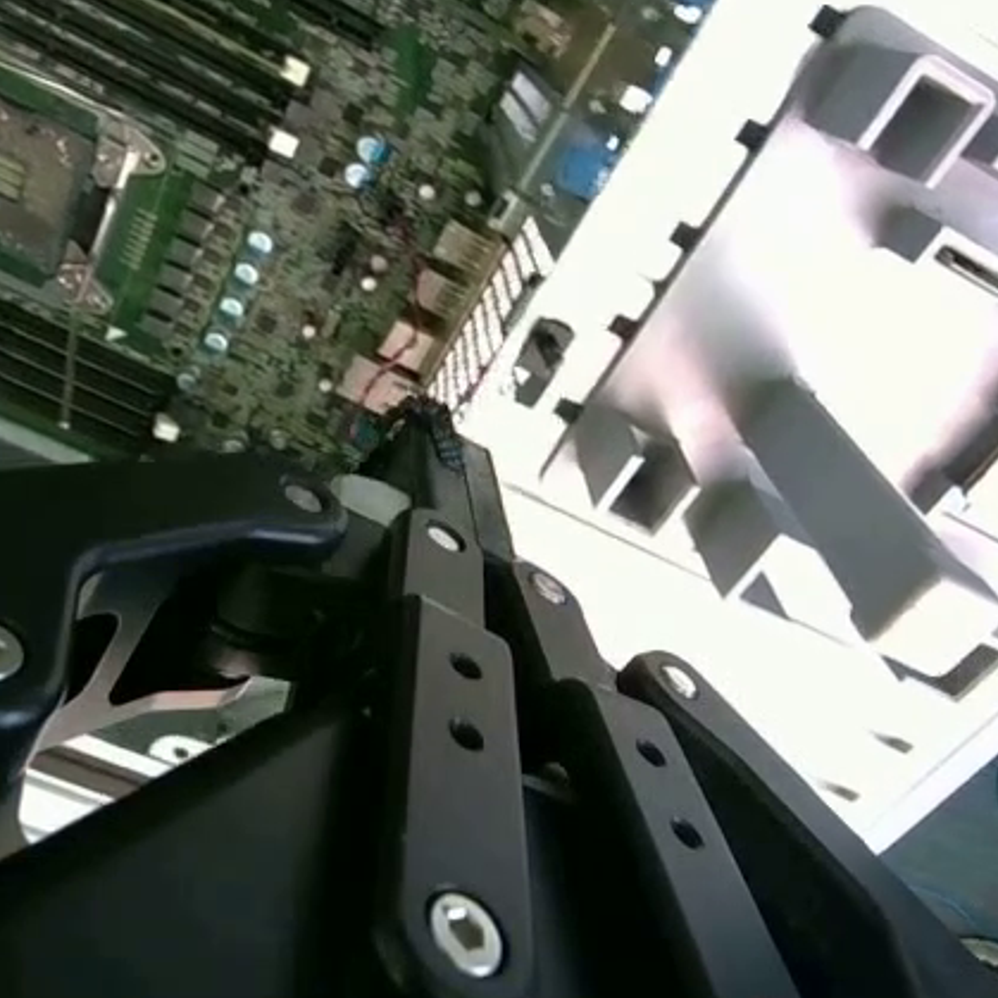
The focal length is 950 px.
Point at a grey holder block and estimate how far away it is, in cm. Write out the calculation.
Pixel: (906, 108)
Opposite edges: (841, 68), (965, 148)
Span in the image = sqrt((965 - 841)**2 + (148 - 68)**2) = 148 px
True span ~ 4.9 cm
Depth = focal length * true span / span in the image = 950 * 4.9 / 148 = 31.5 cm
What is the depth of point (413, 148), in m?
0.32
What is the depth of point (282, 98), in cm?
29.9
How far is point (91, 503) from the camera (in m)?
0.10
